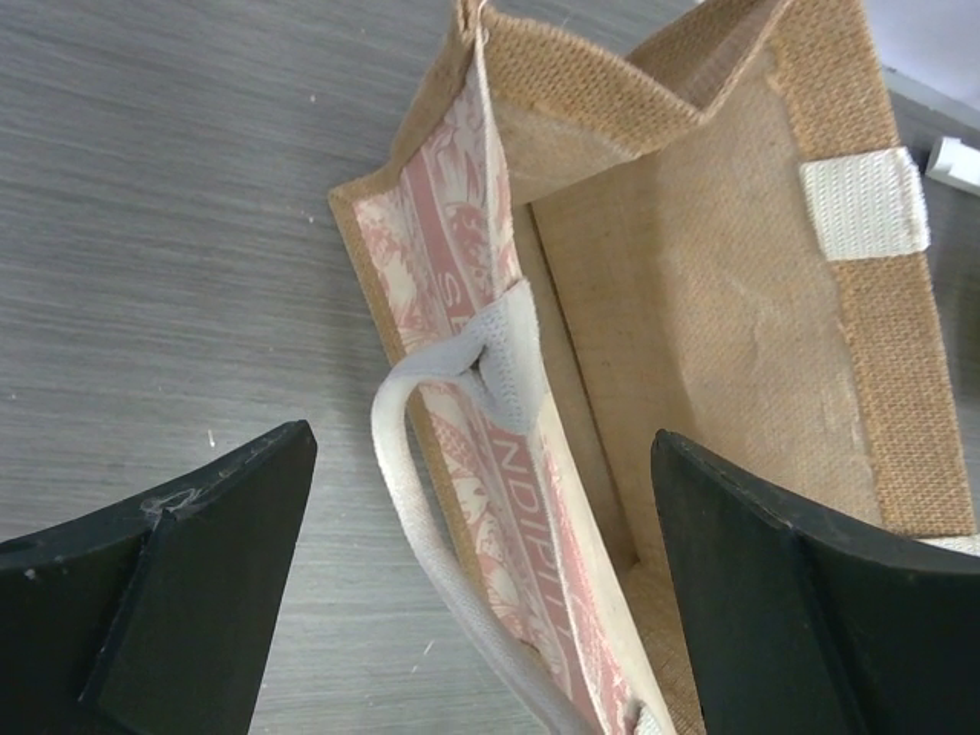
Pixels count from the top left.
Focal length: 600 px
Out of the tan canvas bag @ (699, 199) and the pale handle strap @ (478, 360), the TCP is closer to the pale handle strap.
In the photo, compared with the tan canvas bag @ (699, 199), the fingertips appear lower.
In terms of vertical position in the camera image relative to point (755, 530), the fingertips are further up.
